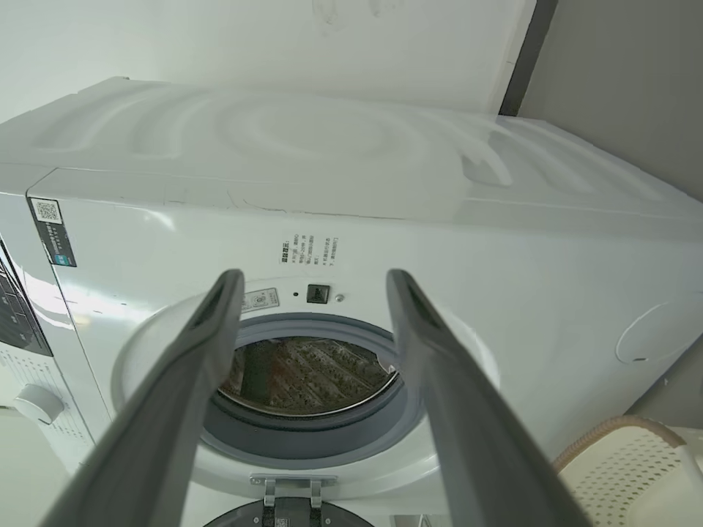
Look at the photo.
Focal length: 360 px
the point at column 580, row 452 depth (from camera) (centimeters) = 46
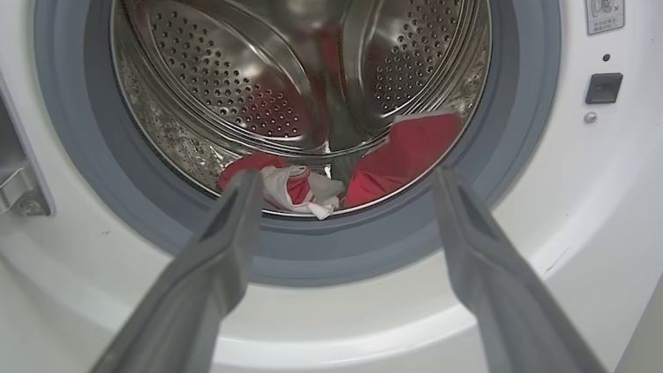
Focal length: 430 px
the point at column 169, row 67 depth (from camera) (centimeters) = 67
